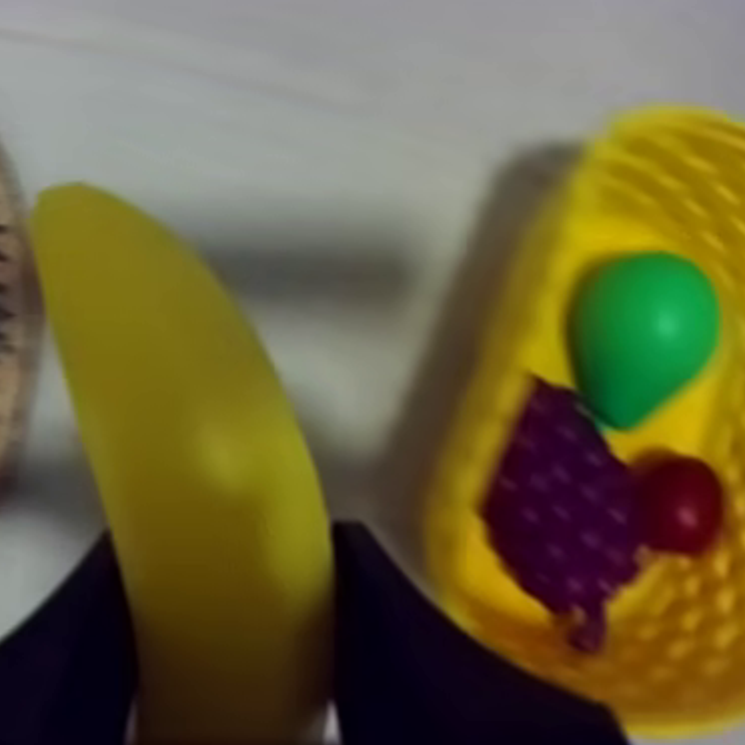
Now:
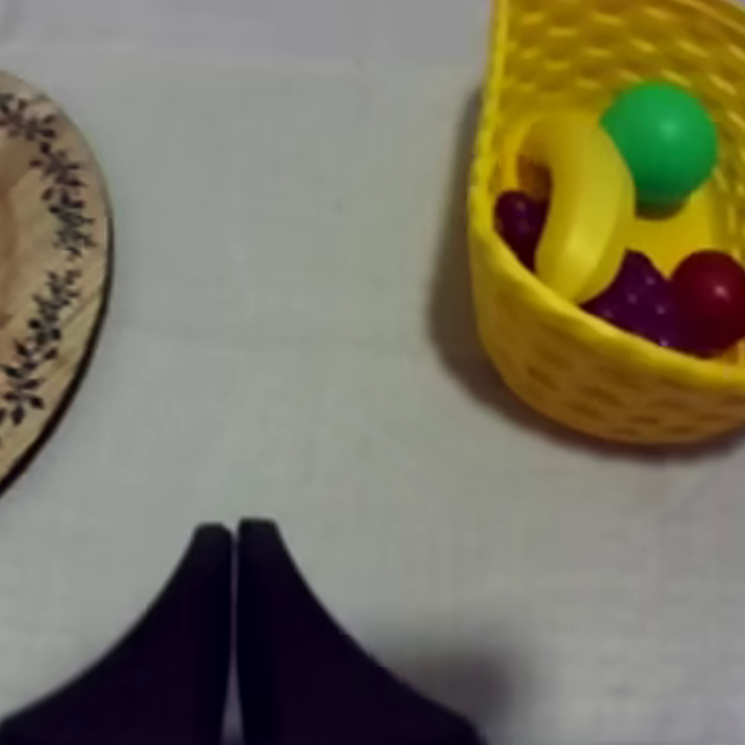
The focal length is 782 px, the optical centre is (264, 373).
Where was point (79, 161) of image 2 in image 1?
[4, 223]
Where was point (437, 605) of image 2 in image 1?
out of view
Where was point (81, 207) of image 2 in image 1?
[1, 293]
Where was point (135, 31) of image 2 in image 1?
[90, 1]
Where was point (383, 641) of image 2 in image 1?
out of view
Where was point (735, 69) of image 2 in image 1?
out of view
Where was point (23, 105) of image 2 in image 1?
out of view
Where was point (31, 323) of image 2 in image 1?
out of view
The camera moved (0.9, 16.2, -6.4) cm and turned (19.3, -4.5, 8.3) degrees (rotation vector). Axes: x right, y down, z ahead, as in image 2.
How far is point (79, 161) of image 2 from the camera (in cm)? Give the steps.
In image 1: (4, 223)
Lens distortion: too large to triangulate
Depth by eye: about 37.3 cm
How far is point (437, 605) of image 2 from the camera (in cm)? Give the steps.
In image 1: out of view, so can't triangulate
Depth by eye: about 29.6 cm
